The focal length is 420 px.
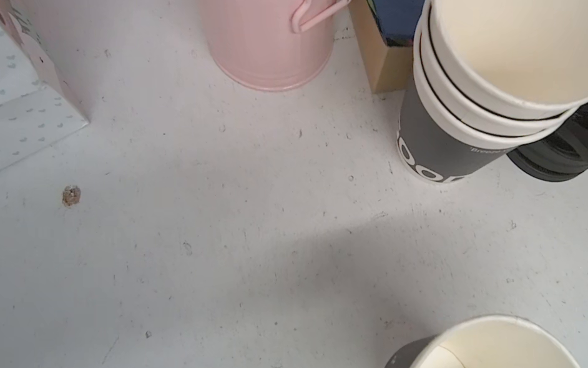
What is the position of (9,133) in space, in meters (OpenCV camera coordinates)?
(-0.155, -0.028, 0.268)

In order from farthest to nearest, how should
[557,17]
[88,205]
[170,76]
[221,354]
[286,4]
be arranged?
[170,76] > [88,205] > [221,354] > [286,4] > [557,17]

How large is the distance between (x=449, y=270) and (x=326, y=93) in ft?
0.484

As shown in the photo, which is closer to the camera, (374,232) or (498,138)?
(498,138)

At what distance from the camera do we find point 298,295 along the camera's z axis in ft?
0.898

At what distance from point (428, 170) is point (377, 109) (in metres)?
0.067

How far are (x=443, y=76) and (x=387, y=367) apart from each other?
0.169 m

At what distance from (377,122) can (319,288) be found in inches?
4.71

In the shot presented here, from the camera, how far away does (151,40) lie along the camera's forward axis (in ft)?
1.047

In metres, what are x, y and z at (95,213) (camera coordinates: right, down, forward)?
(-0.117, 0.016, 0.287)

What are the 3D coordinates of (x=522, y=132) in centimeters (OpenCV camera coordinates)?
(10.6, -2.2, 17.5)

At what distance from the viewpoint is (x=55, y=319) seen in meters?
0.272

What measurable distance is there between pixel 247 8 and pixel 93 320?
18.8 cm

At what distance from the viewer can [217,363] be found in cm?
26.4

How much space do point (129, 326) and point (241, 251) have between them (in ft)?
0.235

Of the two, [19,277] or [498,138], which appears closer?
[498,138]

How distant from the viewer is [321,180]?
0.963ft

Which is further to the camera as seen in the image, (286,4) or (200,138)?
(200,138)

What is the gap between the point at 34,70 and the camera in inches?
9.41

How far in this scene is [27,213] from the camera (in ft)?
0.941

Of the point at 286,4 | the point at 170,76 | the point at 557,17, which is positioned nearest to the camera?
the point at 557,17

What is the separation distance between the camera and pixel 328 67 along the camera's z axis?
317 mm

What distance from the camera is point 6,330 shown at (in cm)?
27.1
